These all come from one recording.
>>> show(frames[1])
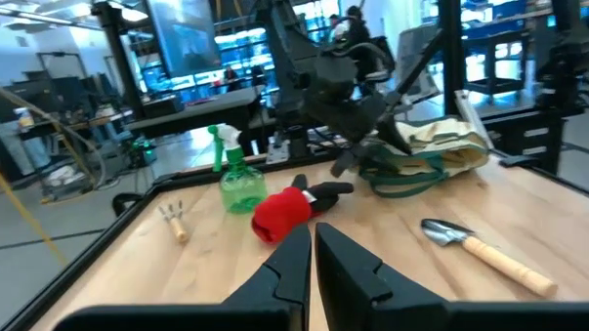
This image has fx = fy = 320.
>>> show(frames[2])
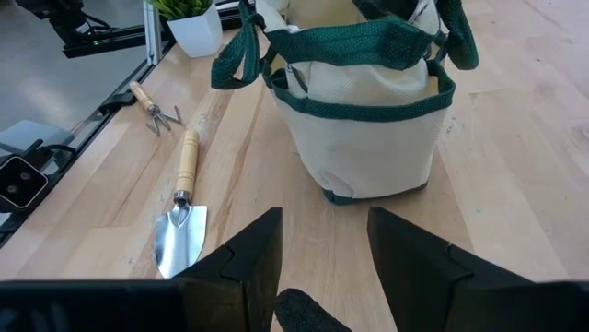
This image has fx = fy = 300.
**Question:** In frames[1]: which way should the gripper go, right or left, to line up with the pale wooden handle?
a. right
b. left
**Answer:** a. right

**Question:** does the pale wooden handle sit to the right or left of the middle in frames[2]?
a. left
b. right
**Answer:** a. left

